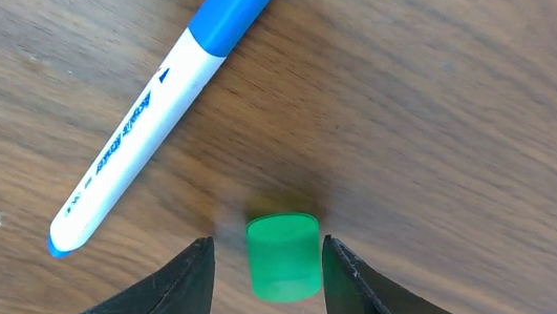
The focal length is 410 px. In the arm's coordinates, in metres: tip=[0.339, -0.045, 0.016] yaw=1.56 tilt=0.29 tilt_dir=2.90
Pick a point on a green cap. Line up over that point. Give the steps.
Green cap: pixel (281, 241)
Going straight down, the gripper lands at: (266, 243)
Gap right in the image ≈ 0.005 m
Gap up in the image ≈ 0.003 m
Image right, in the arm's axes = (cos(yaw), sin(yaw)) = (cos(1.56), sin(1.56)) = (0.011, 1.000)
Image up, in the arm's axes = (-sin(yaw), cos(yaw)) = (-1.000, 0.011)
Move = gap right * image right + gap up * image up = 0.005 * (0.011, 1.000) + 0.003 * (-1.000, 0.011) = (-0.003, 0.005) m
Goal = tip + move = (0.339, -0.045) + (-0.003, 0.005) = (0.336, -0.040) m
Distance to move = sqrt((-0.003)^2 + 0.005^2) = 0.006 m
Already lined up (within 0.02 m)? 0.006 < 0.02, so yes
